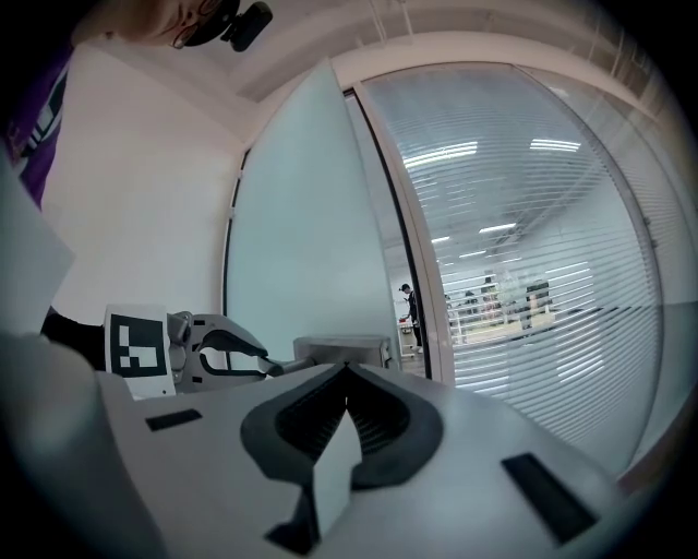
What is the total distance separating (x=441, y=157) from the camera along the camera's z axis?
40.7 cm

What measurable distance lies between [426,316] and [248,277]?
72.4 cm

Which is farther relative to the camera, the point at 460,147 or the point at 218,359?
the point at 218,359

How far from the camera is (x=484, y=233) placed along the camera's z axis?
1.142 ft

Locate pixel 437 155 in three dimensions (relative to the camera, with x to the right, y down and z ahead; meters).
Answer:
(0.281, -0.402, 0.412)

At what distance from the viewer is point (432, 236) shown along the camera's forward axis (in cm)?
40.0

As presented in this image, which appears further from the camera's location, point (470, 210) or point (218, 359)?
point (218, 359)

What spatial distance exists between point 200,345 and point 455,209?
0.59 m

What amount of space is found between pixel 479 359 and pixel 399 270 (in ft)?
1.02

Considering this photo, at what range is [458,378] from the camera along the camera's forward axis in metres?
0.33

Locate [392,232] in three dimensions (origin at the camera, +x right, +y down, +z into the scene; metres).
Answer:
(0.126, -0.147, 0.466)

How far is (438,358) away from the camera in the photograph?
0.35m

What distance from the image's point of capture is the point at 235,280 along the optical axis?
0.72 metres

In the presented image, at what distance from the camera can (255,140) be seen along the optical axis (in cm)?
88.7

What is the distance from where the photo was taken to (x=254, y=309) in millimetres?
626

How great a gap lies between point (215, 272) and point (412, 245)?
0.93 meters

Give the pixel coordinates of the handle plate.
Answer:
(340, 349)
